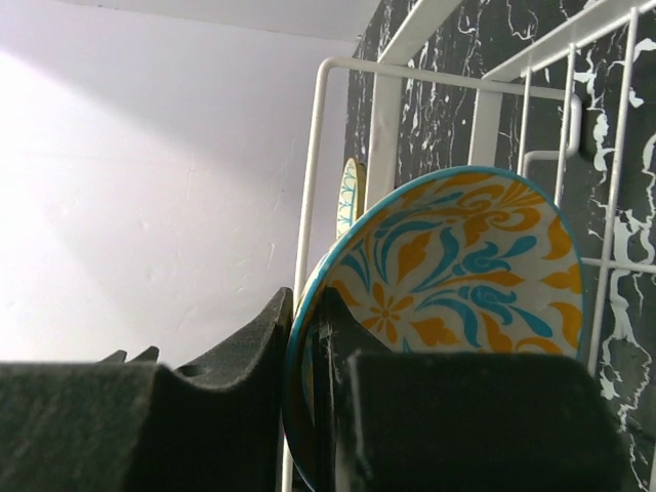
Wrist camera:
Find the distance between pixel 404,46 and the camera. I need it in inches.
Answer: 7 inches
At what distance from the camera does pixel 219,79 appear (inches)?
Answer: 33 inches
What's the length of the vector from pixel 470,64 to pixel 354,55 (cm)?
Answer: 55 centimetres
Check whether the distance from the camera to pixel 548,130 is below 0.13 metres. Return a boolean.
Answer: false
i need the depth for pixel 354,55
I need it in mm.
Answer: 822 millimetres
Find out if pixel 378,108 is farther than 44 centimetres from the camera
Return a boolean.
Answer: false
